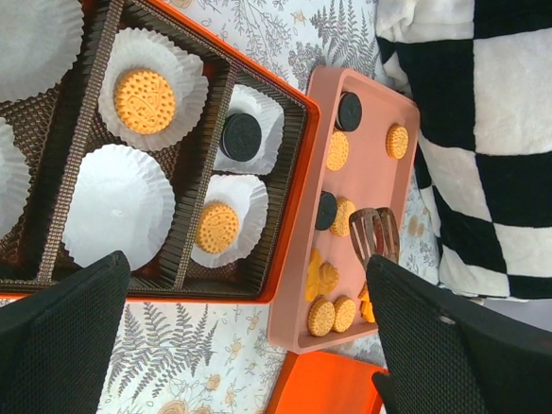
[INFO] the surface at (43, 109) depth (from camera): 26 cm
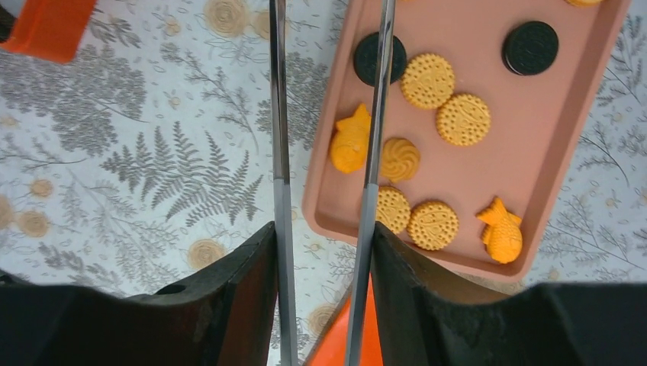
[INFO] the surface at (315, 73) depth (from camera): 31 cm
